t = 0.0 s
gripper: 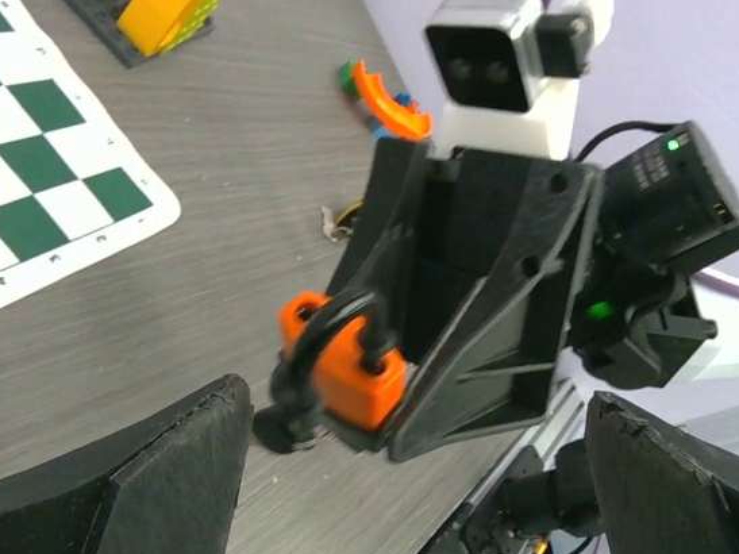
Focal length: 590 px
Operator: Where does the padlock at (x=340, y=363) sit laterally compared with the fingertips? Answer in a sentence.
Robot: The horizontal offset in the image from the tool tip to the padlock at (x=340, y=363) is 2.4 cm to the left.
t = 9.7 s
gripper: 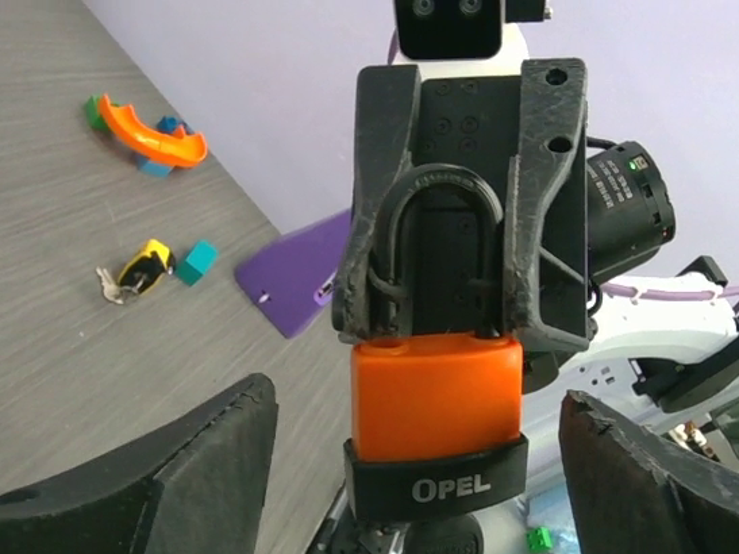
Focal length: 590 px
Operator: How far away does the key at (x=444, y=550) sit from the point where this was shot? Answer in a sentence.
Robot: The key at (x=444, y=550) has a depth from the camera of 15.4 cm.
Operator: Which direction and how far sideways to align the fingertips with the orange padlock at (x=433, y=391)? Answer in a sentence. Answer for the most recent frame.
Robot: Measured left/right from the fingertips, the orange padlock at (x=433, y=391) sits 0.3 cm to the right.
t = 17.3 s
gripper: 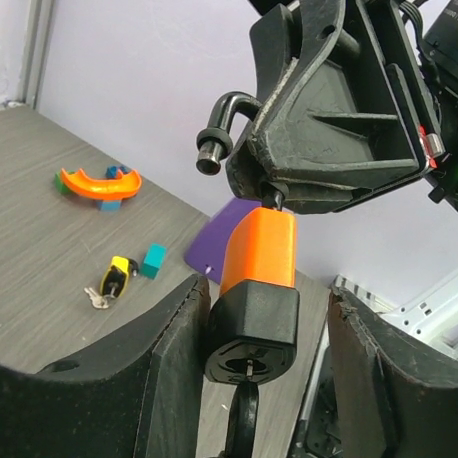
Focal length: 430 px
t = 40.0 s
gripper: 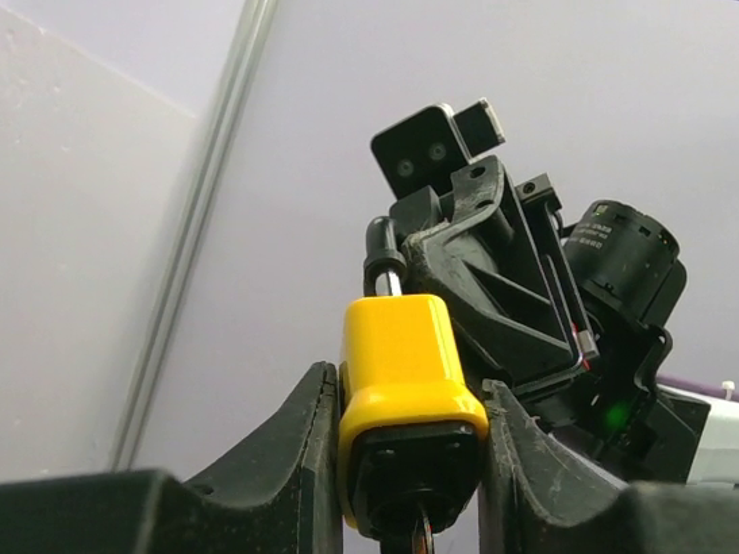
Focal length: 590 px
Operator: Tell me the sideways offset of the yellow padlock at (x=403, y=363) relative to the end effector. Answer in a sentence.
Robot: Laterally, the yellow padlock at (x=403, y=363) lies away from the gripper tips by 0.3 cm to the left.
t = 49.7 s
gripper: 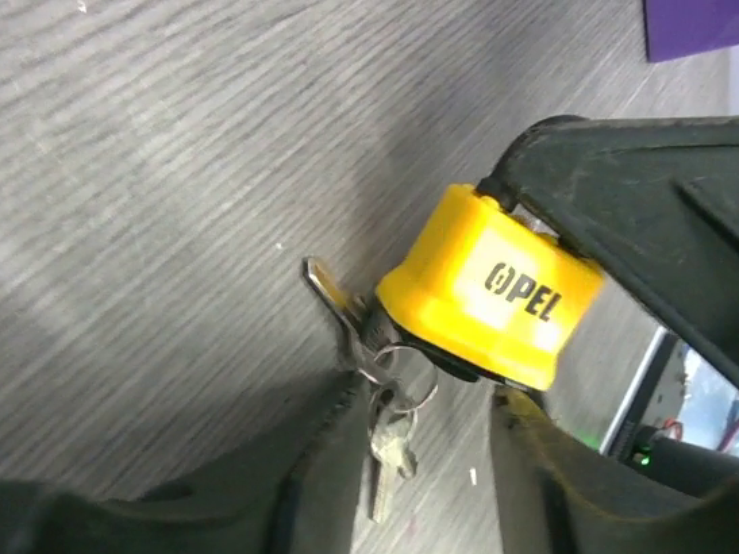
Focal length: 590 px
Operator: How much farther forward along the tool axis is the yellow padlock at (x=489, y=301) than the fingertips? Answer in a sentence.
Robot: The remaining forward travel before the fingers are even with the yellow padlock at (x=489, y=301) is 0.8 cm.
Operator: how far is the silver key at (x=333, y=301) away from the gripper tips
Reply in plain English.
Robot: Straight-line range from the fingertips to the silver key at (x=333, y=301): 3.3 cm.
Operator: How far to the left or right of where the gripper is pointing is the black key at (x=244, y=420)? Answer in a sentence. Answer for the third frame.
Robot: The horizontal offset in the image from the tool tip to the black key at (x=244, y=420) is 0.6 cm to the left.
